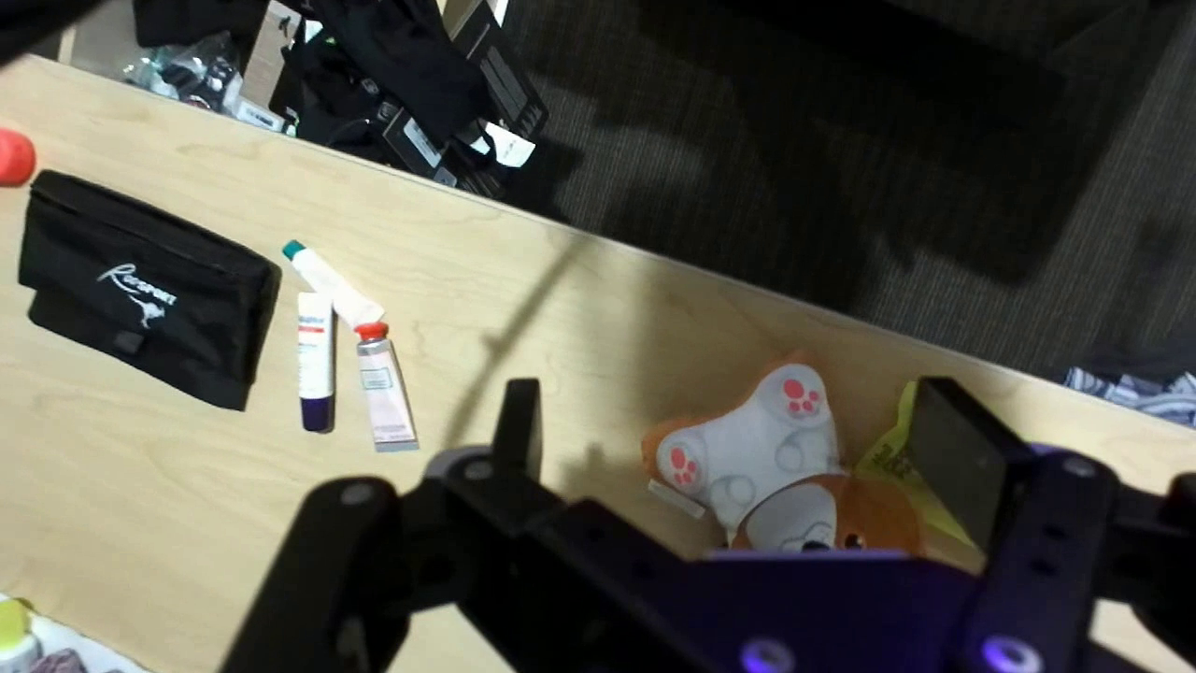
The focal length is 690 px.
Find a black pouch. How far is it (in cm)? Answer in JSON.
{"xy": [145, 289], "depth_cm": 42.8}
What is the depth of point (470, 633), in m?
0.43
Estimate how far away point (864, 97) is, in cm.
103.8
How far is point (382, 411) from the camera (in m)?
0.42
